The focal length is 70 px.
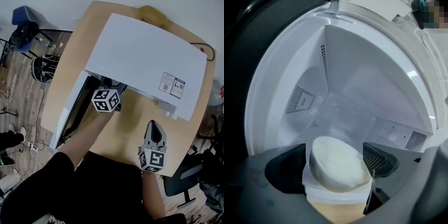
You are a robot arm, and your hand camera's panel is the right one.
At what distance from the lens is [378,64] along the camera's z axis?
0.076 m

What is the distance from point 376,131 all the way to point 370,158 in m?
0.259

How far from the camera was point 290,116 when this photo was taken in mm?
119

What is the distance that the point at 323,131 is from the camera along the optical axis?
0.259 meters

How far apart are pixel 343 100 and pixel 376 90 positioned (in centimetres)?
16.4

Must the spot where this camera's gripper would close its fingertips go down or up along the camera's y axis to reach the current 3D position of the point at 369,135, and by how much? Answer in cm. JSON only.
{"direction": "down", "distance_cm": 6.3}

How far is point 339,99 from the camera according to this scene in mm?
287

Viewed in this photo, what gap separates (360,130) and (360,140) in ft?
0.184

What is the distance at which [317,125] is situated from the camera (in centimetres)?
28.1

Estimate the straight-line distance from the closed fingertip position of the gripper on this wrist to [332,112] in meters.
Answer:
0.188

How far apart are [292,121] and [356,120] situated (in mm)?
260

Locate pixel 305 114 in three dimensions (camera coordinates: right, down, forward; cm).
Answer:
(-9.6, 0.9, 19.4)

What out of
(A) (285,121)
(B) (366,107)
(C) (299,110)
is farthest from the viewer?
(B) (366,107)

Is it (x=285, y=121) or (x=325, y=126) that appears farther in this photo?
(x=325, y=126)

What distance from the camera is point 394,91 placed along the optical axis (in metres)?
0.103

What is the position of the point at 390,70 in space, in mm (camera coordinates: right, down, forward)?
(83, -62, 72)

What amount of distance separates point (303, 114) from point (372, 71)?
200mm

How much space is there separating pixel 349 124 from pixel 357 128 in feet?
0.158

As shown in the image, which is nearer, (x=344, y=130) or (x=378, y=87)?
(x=378, y=87)

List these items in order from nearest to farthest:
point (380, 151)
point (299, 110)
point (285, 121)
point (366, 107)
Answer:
1. point (380, 151)
2. point (285, 121)
3. point (299, 110)
4. point (366, 107)

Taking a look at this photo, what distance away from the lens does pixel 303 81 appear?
0.097 m

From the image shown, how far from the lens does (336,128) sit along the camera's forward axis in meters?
0.300

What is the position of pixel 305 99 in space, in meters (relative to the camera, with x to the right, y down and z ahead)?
(-0.075, -0.031, 0.155)

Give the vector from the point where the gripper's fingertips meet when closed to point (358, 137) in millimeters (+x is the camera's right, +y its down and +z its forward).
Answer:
(107, 75, 203)

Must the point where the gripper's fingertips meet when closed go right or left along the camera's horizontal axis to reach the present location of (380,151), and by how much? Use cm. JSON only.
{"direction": "right", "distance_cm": 3.7}

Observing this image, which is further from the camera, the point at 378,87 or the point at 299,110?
the point at 299,110

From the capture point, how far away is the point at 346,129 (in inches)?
12.01
